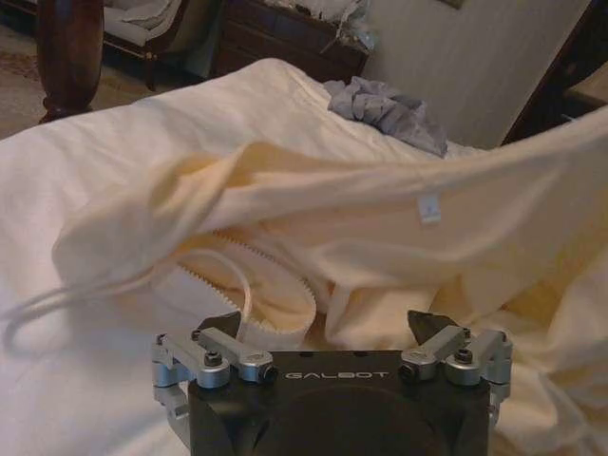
- the raised shirt at <361, 210> depth estimate: 25.8 cm
- camera depth of the spot at pixel <83, 305>: 22.7 cm
- camera-to-spot at pixel <267, 81> distance: 119.7 cm
- lens-to-spot at pixel <461, 218> distance: 26.4 cm
- camera-to-spot at pixel <476, 99> distance: 348.6 cm
- sensor-to-spot at pixel <90, 21> distance: 62.7 cm
- distance between the spot at pixel <545, 428> and the spot at pixel <86, 197>: 36.9 cm
